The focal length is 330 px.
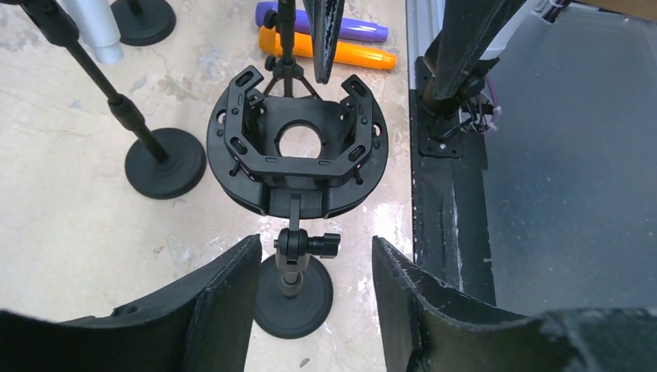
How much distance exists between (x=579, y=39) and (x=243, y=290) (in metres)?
0.834

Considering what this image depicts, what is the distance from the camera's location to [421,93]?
0.565m

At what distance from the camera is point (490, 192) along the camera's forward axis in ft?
1.684

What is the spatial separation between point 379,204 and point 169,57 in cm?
42.4

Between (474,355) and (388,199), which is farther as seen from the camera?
(388,199)

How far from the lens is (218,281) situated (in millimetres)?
92

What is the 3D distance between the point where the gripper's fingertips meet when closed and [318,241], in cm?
3.9

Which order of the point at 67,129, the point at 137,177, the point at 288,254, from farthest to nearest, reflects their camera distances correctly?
the point at 67,129 → the point at 137,177 → the point at 288,254

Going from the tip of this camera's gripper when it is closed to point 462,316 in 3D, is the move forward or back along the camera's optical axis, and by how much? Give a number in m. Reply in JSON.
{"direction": "back", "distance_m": 0.083}

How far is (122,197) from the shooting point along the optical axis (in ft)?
1.505

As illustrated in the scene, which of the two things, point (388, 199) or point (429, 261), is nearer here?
point (429, 261)

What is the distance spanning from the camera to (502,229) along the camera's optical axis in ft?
1.616

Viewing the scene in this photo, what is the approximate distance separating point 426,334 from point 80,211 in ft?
1.720

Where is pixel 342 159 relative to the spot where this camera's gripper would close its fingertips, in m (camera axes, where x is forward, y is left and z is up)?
(0.030, -0.012, 0.040)

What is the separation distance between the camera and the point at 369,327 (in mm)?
431

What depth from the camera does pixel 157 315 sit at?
0.213 feet

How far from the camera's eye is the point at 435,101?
518 millimetres

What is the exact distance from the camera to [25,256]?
41.7 cm

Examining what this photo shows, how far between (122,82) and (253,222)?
12.54 inches

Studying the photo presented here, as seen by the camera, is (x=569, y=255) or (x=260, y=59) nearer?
(x=569, y=255)

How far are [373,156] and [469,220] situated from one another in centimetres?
35.4

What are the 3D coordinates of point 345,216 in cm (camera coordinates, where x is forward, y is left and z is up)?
(48.4, -1.7, -4.0)

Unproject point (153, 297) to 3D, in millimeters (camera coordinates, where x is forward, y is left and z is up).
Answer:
(82, 45, -27)

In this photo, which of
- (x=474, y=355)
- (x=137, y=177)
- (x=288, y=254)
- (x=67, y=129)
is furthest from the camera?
(x=67, y=129)

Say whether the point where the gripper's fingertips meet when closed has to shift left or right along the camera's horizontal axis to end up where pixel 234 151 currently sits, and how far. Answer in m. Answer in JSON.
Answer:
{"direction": "left", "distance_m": 0.044}

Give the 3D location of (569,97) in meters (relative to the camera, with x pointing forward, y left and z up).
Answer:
(0.605, -0.434, 0.168)

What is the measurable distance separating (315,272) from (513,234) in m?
0.299
